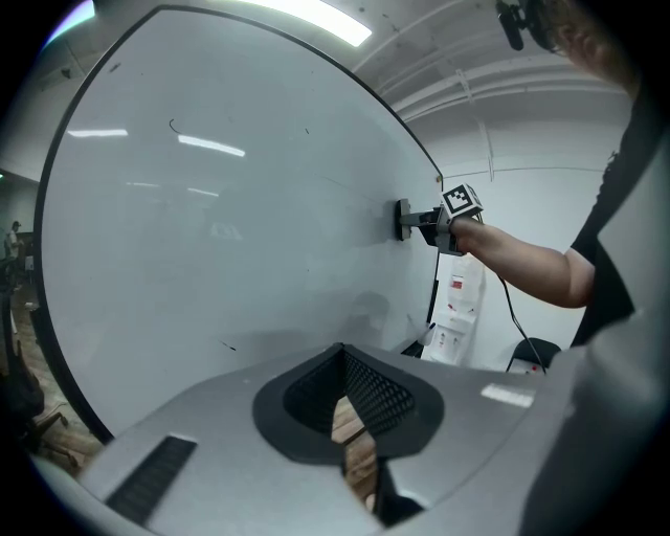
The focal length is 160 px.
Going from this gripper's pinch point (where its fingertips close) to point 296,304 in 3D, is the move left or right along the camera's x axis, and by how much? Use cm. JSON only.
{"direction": "left", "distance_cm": 7.9}

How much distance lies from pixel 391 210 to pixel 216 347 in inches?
19.27

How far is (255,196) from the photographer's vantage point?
0.670 feet

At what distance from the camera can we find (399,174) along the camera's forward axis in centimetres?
42.9

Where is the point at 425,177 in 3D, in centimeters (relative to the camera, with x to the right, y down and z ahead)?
(37.0, -37.2, 56.3)

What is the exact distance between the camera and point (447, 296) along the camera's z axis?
1182 mm

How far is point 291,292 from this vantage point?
26.2cm

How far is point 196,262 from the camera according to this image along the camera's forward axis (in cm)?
16.7

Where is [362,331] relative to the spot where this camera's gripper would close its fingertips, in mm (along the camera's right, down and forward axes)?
(61, 122, 293)

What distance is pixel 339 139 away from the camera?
278 mm

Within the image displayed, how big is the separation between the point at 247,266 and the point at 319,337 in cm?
20.2

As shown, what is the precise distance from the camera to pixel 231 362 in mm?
206

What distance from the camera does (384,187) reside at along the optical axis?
1.274ft

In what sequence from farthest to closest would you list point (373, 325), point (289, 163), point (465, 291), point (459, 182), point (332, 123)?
point (459, 182) > point (465, 291) > point (373, 325) > point (332, 123) > point (289, 163)

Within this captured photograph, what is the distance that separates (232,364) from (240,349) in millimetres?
33

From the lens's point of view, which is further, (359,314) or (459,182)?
(459,182)

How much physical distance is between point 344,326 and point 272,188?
1.037ft

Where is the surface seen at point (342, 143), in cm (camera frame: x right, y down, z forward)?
(1.2, -25.7, 28.4)

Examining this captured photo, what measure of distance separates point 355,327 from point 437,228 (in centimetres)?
30.6

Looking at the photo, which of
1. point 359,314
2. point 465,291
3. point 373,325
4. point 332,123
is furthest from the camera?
point 465,291

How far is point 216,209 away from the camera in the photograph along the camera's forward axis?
174mm

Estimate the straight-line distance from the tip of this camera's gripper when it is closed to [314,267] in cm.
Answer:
18.9

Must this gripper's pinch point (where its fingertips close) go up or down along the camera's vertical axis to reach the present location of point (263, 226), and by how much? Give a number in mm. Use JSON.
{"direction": "up", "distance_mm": 112}

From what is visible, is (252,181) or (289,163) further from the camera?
(289,163)

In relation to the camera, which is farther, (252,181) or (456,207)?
(456,207)

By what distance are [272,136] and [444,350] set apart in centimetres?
161.4

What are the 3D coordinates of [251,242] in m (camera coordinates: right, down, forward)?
(-0.123, -0.034, 0.211)
